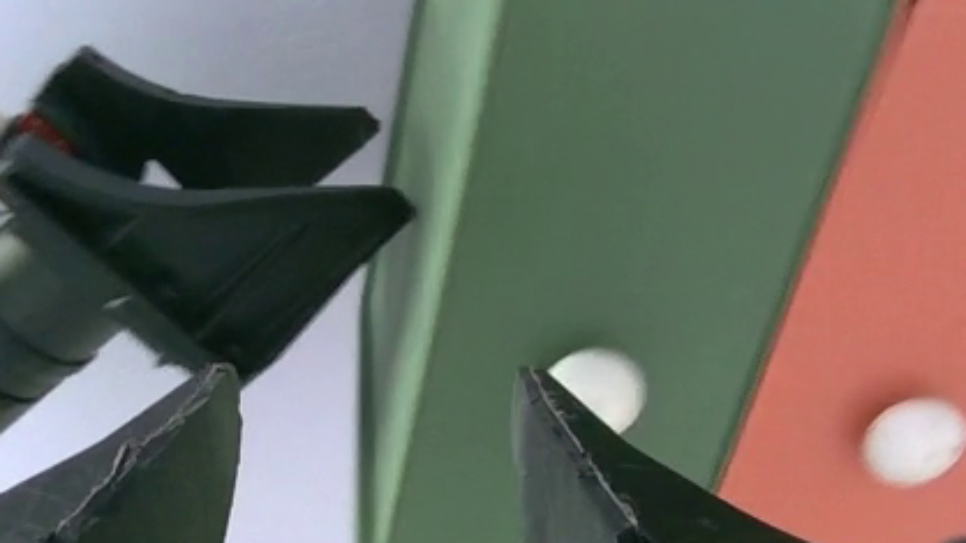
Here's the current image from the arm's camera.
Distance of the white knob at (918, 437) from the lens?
0.20 m.

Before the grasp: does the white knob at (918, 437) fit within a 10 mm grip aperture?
No.

